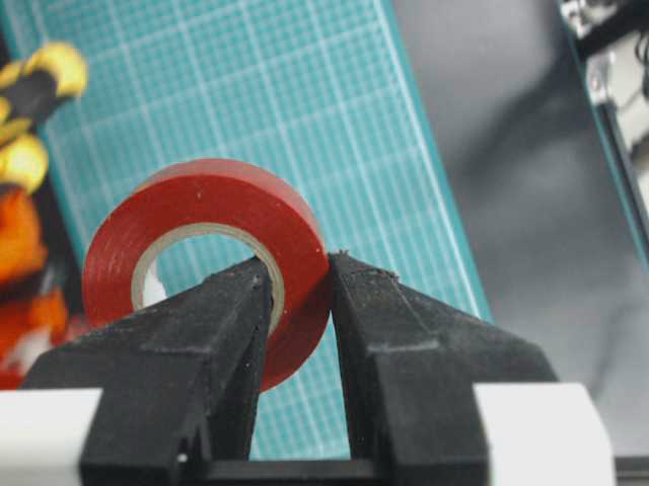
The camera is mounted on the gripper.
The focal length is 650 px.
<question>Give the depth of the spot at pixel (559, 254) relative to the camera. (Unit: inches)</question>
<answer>about 19.3 inches</answer>
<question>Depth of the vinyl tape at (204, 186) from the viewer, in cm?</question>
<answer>about 13.9 centimetres</answer>
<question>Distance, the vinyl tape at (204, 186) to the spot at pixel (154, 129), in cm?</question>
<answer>about 39.4 centimetres</answer>
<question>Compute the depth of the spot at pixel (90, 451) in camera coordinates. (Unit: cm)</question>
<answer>about 6.7 centimetres</answer>
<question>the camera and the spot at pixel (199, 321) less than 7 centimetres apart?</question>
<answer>no</answer>
